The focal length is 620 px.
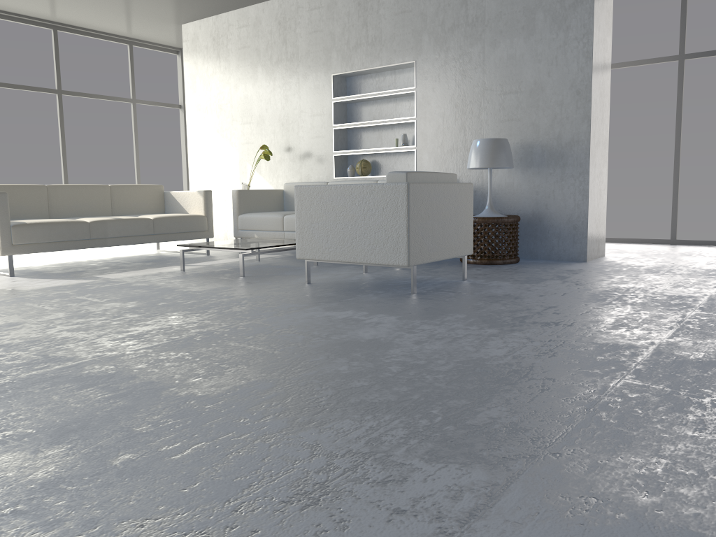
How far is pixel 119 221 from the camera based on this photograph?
4965 millimetres

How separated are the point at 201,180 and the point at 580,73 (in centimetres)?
438

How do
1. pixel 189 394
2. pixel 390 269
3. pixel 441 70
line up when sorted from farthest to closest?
pixel 441 70, pixel 390 269, pixel 189 394

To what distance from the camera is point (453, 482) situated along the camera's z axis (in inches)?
45.9

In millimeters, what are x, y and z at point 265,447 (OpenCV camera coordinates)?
(-200, 388, 1341)

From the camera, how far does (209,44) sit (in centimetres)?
690

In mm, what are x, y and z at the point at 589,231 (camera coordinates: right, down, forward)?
(1741, -282, 4670)

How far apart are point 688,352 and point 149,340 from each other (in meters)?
1.91

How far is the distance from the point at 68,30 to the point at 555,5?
17.9 ft

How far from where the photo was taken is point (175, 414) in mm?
1551

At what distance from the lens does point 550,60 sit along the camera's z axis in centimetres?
468

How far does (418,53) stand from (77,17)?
3983 mm

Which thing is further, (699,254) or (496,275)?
(699,254)

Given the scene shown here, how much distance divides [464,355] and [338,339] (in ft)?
1.64

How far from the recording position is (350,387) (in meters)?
1.75

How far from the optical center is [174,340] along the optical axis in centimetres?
236

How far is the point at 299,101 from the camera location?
620cm

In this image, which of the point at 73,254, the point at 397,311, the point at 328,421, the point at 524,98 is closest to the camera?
the point at 328,421

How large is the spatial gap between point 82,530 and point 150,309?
207cm

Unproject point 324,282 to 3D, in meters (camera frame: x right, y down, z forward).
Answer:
(-0.21, 0.08, 3.84)

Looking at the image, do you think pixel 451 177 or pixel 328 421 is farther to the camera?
pixel 451 177

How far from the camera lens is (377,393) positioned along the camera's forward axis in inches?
66.7

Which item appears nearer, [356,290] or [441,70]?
[356,290]
